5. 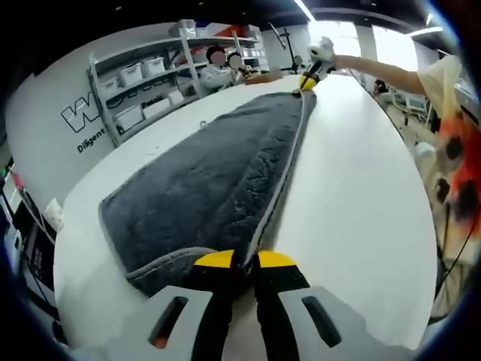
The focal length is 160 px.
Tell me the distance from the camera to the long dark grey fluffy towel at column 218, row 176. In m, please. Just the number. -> 0.208
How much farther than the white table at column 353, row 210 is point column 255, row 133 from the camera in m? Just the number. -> 0.161
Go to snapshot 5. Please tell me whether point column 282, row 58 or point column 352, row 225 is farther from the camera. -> point column 282, row 58
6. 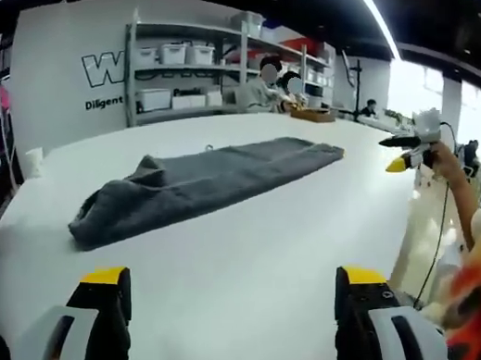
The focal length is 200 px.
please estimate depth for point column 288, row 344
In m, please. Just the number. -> 0.119
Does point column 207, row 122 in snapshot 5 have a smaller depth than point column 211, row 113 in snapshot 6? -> yes
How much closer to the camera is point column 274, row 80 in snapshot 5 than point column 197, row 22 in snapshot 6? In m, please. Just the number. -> 1.099
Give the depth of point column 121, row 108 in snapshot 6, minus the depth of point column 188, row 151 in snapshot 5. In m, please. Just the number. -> 1.850
